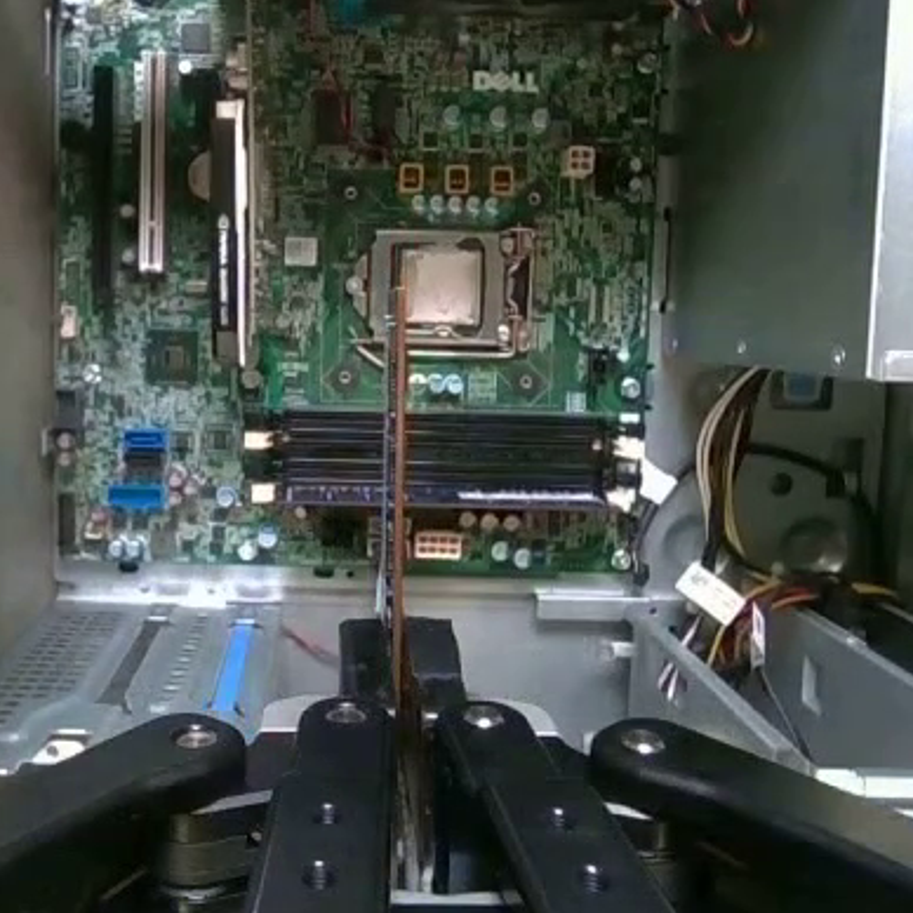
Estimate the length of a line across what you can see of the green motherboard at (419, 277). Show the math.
Real size ≈ 24.2 cm
Endpoints: (60, 263), (648, 287)
Size in the image = sqrt((648 - 60)^2 + (287 - 263)^2) = 588 px
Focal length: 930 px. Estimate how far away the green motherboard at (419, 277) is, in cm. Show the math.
Depth = focal length * real size / size in the image = 930 * 24.2 / 588 = 38.3 cm
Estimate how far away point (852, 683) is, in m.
0.310
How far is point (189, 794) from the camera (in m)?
0.104
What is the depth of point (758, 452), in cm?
39.6
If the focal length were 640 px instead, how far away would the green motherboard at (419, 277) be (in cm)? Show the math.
Depth = focal length * real size / size in the image = 640 * 24.2 / 588 = 26.3 cm
